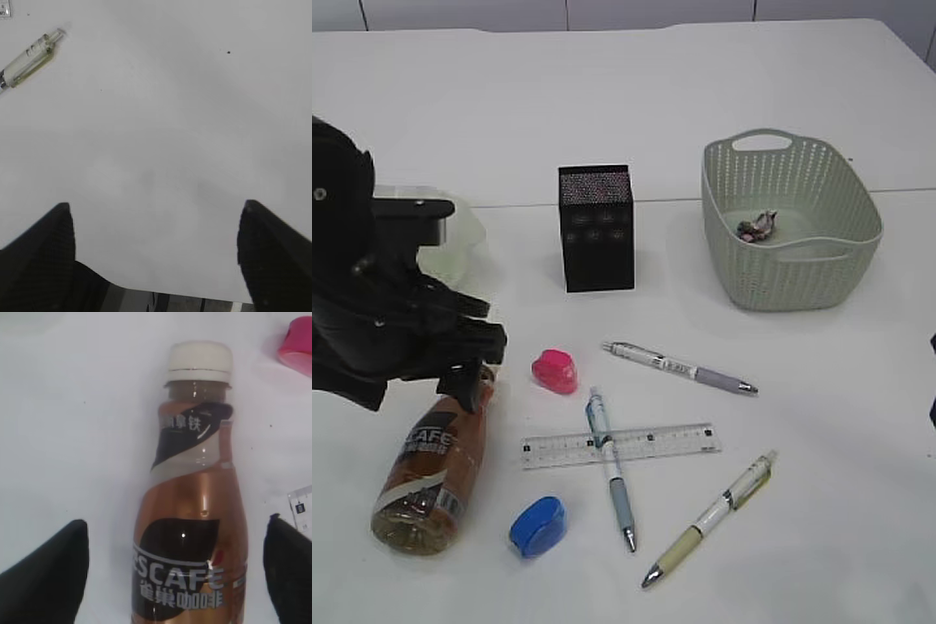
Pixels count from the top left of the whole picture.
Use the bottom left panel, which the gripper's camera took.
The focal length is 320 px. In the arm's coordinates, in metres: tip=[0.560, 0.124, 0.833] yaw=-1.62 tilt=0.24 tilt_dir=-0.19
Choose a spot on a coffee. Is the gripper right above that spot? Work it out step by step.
Coffee: at (191, 507)
Going straight down, the gripper lands at: (174, 525)
Offset right in the image: about 0.008 m
Offset up in the image: about 0.008 m
Image right, in the arm's axes = (cos(yaw), sin(yaw)) = (cos(-1.62), sin(-1.62)) = (-0.049, -0.999)
Image up, in the arm's axes = (-sin(yaw), cos(yaw)) = (0.999, -0.049)
Move = offset right * image right + offset up * image up = 0.008 * (-0.049, -0.999) + 0.008 * (0.999, -0.049) = (0.008, -0.008) m
Target = tip + move = (0.560, 0.124) + (0.008, -0.008) = (0.568, 0.116) m
Length of the move = sqrt(0.008^2 + (-0.008)^2) = 0.011 m
Lined up (within 0.02 m)? 0.011 < 0.02, so yes
